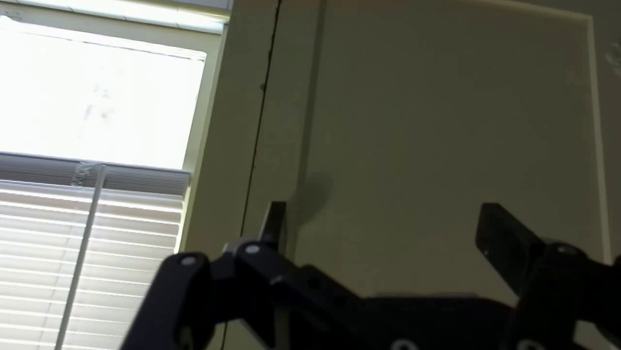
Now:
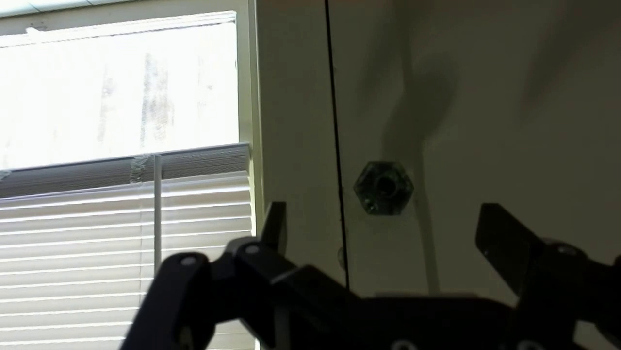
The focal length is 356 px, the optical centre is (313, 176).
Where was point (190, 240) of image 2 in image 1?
[115, 247]
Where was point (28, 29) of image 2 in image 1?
[1, 16]
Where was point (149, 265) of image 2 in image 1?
[70, 263]
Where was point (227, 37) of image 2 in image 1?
[193, 73]
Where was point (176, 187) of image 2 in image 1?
[114, 198]
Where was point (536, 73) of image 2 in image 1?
[377, 197]
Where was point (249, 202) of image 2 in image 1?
[178, 223]
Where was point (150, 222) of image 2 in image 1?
[81, 224]
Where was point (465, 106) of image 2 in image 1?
[330, 208]
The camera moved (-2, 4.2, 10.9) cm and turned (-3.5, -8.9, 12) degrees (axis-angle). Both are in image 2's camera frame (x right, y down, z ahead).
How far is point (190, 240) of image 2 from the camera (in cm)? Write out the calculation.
In image 1: (115, 247)
Lens distortion: small
With the camera's turn undone = (115, 247) rotated by (3.5, 8.9, -12) degrees = (199, 252)
Parallax in y = 252 - 240 = 12 px
Pixels from centre = 252 - 176 = 76 px
Depth = (focal length × move down - pixels from centre × move ahead) / parallax = (356 × 4.2 - 76 × 10.9) / 12 = (1495.2 - 828.4) / 12 = 666.8 / 12 = 55.6 cm
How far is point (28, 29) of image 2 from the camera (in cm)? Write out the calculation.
In image 1: (1, 16)
Lens distortion: small
With the camera's turn undone = (1, 16) rotated by (3.5, 8.9, -12) degrees = (57, 67)
Parallax in y = 67 - 29 = 38 px
Pixels from centre = 67 - 176 = -109 px
Depth = (focal length × move down - pixels from centre × move ahead) / parallax = (356 × 4.2 - (-109) × 10.9) / 38 = (1495.2 - (-1188.1)) / 38 = 2683.3 / 38 = 70.6 cm
